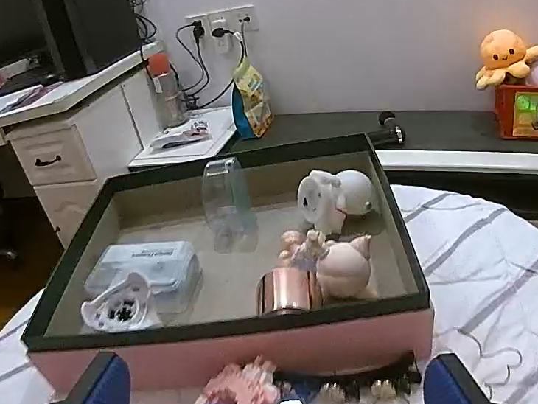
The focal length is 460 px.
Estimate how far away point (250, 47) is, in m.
1.407
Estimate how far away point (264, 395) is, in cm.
25.1
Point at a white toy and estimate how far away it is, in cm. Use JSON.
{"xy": [329, 197], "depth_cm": 37.7}
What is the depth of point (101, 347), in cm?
28.1
